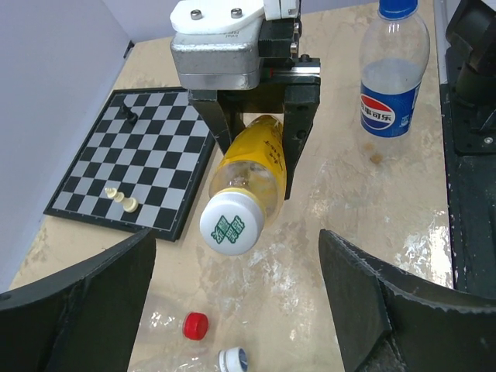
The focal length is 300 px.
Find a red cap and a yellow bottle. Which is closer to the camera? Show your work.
Red cap: pixel (195, 328), depth: about 36.3 cm
Yellow bottle: pixel (246, 191), depth: about 14.9 cm
Compare the depths: 14.9 < 36.3
Answer: yellow bottle
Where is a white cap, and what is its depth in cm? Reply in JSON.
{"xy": [233, 218], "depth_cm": 14.1}
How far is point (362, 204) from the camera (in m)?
0.414
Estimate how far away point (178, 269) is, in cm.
45.5
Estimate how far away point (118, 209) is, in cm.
52.1
